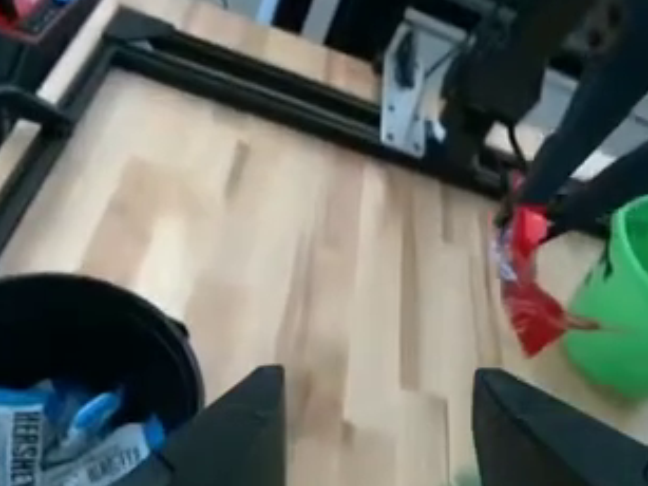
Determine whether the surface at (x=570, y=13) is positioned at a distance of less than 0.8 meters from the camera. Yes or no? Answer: yes
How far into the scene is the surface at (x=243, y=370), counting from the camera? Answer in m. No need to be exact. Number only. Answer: 0.50
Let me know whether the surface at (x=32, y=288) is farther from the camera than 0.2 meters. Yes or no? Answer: yes
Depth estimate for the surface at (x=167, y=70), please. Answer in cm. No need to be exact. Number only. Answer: 69
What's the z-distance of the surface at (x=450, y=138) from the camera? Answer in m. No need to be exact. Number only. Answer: 0.73
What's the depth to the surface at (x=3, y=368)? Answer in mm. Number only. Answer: 371
